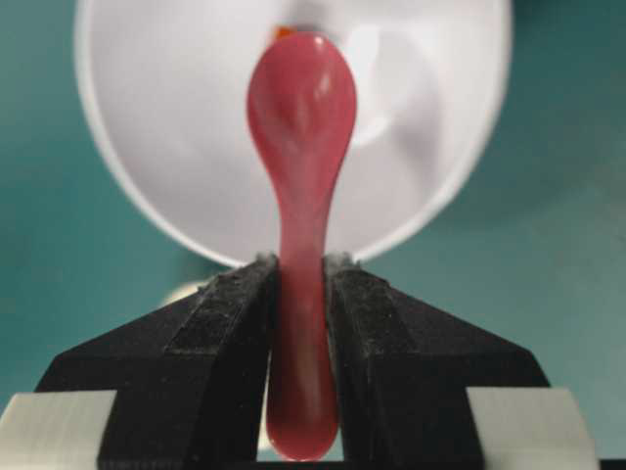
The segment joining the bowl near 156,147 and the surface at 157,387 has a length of 18.9 centimeters.
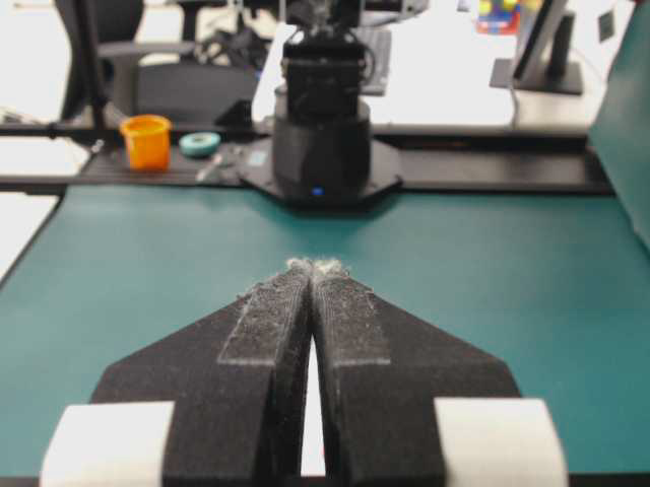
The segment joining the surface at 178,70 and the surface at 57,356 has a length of 152.9 centimeters.
